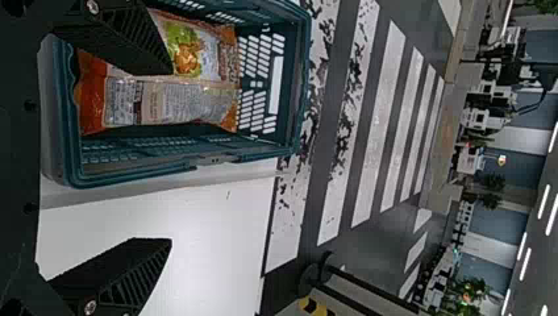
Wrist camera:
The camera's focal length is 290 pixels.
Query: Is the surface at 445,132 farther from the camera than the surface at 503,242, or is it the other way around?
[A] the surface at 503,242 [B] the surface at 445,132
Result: A
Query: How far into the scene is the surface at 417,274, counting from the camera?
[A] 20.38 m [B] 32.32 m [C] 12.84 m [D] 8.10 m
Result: D
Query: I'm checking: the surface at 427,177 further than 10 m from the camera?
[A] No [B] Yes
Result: A
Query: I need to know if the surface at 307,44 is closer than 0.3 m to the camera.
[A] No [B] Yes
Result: A
